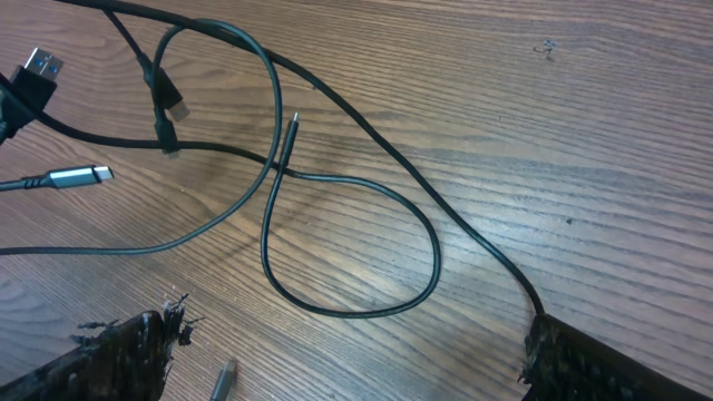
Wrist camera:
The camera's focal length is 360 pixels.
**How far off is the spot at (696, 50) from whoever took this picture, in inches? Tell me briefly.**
The distance from the camera to the spot at (696, 50) is 9.1 in.

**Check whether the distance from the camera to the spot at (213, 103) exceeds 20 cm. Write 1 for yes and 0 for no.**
1

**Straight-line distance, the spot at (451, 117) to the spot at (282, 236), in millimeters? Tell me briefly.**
Straight-line distance, the spot at (451, 117) to the spot at (282, 236): 162 mm.

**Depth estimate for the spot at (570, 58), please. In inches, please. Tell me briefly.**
The spot at (570, 58) has a depth from the camera of 10.0 in.

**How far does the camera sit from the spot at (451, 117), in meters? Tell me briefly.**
The distance from the camera to the spot at (451, 117) is 0.272 m.

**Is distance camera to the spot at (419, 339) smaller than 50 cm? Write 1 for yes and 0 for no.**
1

